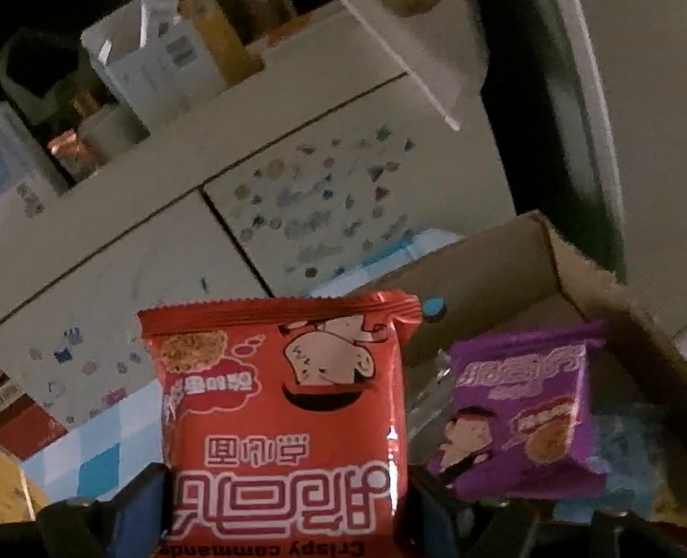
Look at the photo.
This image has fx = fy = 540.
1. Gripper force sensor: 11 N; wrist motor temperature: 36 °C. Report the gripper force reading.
11 N
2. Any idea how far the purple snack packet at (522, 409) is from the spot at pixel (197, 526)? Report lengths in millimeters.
182
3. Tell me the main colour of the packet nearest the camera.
The nearest packet is mainly red.
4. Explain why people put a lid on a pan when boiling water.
A lid keeps the heat in, so the water boils sooner.
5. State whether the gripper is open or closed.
The gripper is partly open, with its jaws on either side of a snack packet.
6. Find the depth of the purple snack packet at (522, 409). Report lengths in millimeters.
250
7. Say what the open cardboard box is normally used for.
Holding or carrying things
